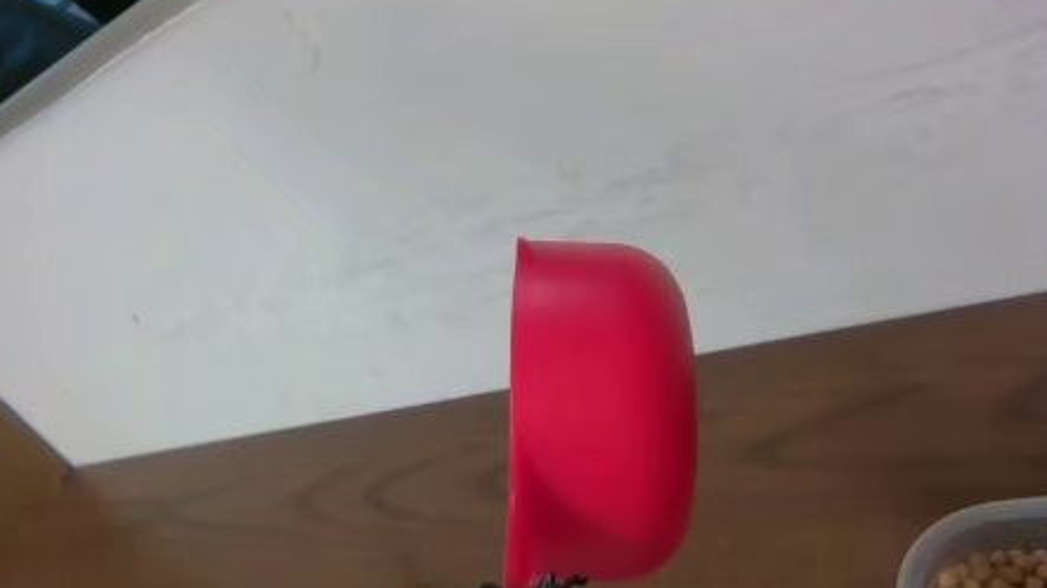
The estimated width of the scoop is 2.5 centimetres.
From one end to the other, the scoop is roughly 4.8 centimetres.
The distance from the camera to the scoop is 10.1 centimetres.
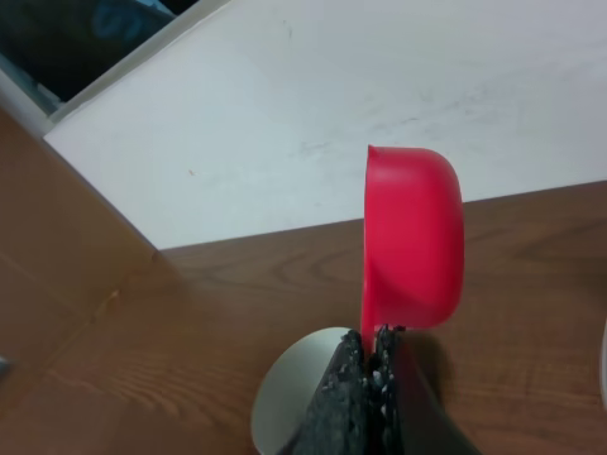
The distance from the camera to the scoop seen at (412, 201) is 10.1 centimetres.
